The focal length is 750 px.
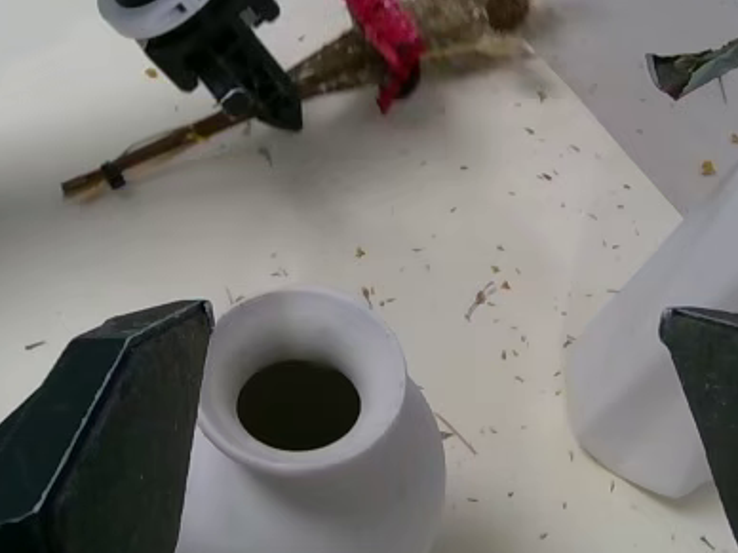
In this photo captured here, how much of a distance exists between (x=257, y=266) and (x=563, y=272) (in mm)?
144

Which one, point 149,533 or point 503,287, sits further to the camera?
point 503,287

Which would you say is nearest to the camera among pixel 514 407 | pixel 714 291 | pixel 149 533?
pixel 149 533

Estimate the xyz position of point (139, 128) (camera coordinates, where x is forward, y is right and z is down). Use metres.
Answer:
(0.399, -0.122, -0.079)

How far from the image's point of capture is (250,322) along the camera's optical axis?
17.2 centimetres

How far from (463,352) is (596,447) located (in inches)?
2.63

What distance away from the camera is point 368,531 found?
0.164 meters

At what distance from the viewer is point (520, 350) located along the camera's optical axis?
0.327 metres

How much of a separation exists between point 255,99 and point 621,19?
290 mm

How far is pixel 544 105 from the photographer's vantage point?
438mm

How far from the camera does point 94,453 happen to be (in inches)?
2.56

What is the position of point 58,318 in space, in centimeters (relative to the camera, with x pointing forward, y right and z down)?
(31.9, -13.2, 1.8)

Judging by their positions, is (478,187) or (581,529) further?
(478,187)

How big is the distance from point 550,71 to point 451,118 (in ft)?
0.275

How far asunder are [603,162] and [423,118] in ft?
0.337

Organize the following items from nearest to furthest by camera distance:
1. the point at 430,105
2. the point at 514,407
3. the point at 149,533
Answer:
1. the point at 149,533
2. the point at 514,407
3. the point at 430,105

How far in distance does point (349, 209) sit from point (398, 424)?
8.73 inches

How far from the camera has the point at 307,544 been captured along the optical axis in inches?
6.33

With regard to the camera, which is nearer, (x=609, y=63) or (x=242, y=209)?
(x=242, y=209)

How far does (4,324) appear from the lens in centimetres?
31.5

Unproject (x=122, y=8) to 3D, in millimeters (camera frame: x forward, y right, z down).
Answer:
(303, -101, -110)

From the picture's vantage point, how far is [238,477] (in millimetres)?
159

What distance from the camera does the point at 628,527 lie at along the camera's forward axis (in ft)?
0.923
